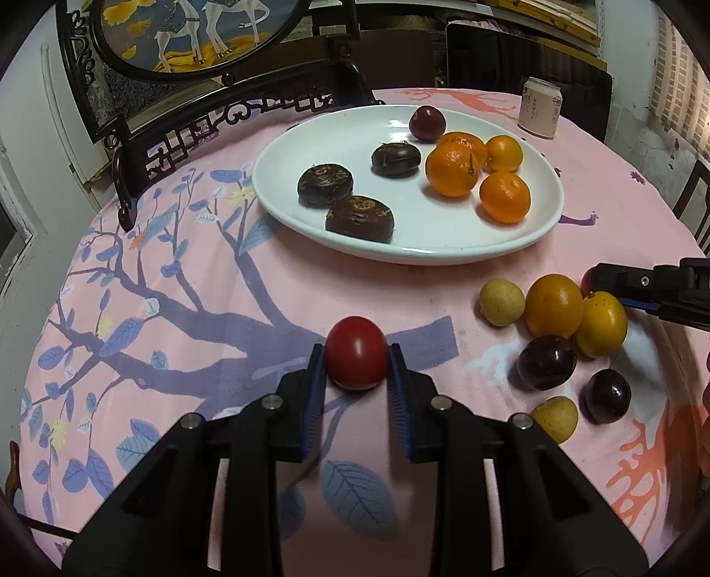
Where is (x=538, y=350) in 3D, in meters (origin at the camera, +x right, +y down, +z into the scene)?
(0.083, 0.031, 0.100)

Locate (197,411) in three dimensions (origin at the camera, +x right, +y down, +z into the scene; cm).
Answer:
(-8.3, 6.9, 11.5)

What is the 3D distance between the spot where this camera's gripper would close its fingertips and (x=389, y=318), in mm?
27

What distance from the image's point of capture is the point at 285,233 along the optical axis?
0.611ft

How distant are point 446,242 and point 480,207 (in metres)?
0.053

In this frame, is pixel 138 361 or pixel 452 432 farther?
pixel 138 361

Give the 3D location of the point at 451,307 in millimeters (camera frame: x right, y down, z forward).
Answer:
(53, 14, 143)

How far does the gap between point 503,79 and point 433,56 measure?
1.464 m

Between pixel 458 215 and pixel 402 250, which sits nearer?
pixel 402 250

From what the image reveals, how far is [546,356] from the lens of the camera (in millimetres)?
97

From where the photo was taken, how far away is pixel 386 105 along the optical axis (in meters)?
0.278

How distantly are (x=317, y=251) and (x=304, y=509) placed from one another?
149mm

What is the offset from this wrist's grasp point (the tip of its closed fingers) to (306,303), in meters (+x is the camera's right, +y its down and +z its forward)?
(-0.027, -0.022, 0.022)

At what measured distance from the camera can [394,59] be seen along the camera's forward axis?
0.783 metres

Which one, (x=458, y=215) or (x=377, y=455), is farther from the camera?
(x=458, y=215)

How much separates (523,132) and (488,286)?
1.106 feet

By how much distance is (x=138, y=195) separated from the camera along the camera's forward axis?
0.285 metres

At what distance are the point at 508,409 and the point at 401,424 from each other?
62 millimetres

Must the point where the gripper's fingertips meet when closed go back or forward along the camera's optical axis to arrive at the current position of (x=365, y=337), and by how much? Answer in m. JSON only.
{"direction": "back", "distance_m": 0.019}

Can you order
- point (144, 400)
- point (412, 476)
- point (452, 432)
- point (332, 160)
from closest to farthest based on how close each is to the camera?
point (452, 432), point (412, 476), point (144, 400), point (332, 160)

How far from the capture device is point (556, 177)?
166 mm

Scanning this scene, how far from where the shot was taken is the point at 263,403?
0.078 metres

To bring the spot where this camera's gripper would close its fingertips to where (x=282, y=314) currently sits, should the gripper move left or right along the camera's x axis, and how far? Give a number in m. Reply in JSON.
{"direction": "left", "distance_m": 0.041}

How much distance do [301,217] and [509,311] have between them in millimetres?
141

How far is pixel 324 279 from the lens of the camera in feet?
0.533

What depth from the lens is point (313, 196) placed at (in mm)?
187

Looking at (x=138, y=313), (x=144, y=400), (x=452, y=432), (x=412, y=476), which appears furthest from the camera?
(x=138, y=313)
